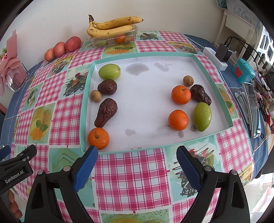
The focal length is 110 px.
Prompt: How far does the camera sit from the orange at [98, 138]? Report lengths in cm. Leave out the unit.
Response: 15.2

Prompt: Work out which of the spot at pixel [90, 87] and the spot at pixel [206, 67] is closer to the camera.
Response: spot at pixel [90, 87]

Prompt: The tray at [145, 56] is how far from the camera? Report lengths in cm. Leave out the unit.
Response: 24.8

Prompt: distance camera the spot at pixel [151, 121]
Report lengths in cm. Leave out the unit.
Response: 18.9

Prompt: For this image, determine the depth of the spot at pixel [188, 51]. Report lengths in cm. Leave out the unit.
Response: 28.2

